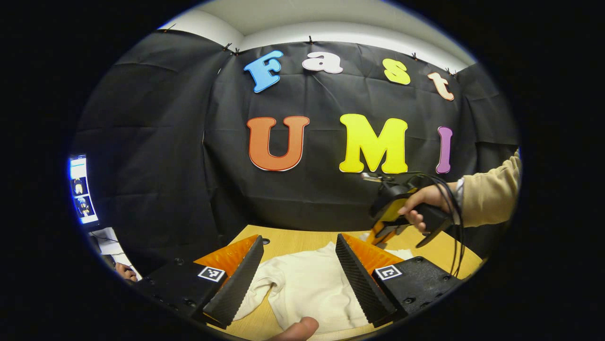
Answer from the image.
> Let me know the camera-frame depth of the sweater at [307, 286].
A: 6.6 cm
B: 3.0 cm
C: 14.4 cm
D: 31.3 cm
D
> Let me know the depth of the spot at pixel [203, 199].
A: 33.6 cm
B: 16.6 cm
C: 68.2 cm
C
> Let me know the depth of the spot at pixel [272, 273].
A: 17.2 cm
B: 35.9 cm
B
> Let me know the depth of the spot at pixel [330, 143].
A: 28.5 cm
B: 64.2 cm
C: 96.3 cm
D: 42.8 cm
B
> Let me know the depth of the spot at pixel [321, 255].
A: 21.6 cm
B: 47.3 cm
B
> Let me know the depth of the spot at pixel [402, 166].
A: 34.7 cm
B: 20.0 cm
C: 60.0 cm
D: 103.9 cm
C
